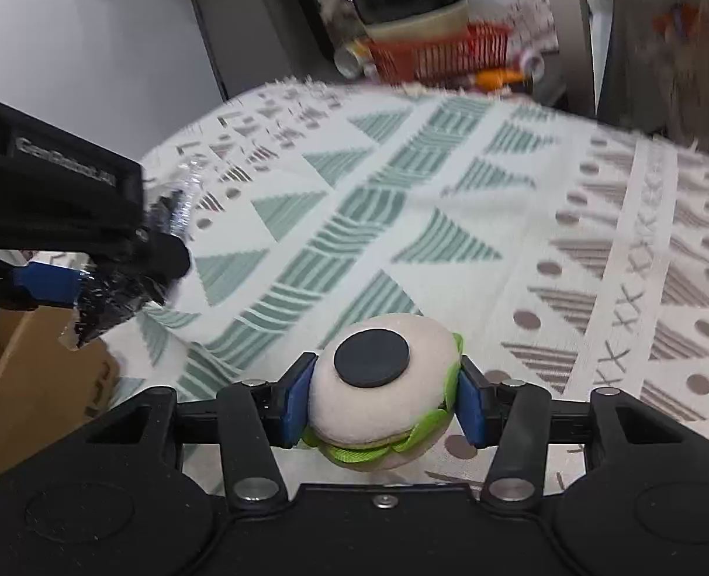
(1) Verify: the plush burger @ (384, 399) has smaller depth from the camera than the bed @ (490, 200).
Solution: yes
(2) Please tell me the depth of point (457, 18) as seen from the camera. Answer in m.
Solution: I'd say 0.476 m.
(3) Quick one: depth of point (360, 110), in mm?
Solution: I'd say 501 mm.
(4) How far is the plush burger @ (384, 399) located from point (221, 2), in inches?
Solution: Approximately 62.9 in.
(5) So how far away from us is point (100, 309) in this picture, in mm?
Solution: 172 mm from the camera.
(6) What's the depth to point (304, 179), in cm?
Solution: About 42.5 cm.
